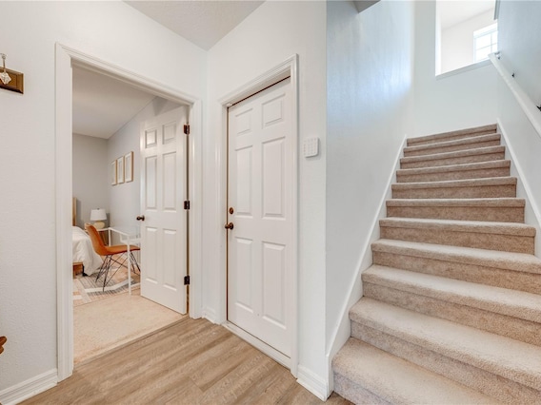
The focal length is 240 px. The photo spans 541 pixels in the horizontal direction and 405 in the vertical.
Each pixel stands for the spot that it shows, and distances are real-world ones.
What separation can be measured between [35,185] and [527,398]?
8.86 ft

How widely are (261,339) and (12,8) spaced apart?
101 inches

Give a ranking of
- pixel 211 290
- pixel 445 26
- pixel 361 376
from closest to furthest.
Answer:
1. pixel 361 376
2. pixel 211 290
3. pixel 445 26

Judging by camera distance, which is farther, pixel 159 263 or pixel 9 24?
pixel 159 263

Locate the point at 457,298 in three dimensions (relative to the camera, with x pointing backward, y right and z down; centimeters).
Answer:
(-131, 108, 56)

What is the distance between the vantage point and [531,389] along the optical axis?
3.13ft

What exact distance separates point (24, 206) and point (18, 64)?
80 centimetres

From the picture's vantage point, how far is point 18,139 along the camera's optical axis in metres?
1.41

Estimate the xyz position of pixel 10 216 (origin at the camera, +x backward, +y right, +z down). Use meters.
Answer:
(-1.39, -1.42, 0.08)

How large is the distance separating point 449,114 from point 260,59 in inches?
144

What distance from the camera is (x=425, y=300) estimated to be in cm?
144

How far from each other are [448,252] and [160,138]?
282 cm

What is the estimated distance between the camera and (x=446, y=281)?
1475 millimetres

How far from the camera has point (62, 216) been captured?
1535 millimetres

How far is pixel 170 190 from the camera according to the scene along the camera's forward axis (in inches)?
97.7

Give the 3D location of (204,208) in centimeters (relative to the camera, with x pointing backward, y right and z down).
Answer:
(-228, -62, 6)

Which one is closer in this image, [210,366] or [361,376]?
[361,376]

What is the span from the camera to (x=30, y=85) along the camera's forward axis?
145cm

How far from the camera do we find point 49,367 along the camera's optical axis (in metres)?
1.49

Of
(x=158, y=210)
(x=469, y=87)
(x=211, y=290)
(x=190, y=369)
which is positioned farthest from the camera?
(x=469, y=87)

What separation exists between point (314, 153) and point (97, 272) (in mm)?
4054

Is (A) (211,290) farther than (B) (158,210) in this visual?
No

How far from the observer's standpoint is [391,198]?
7.85ft
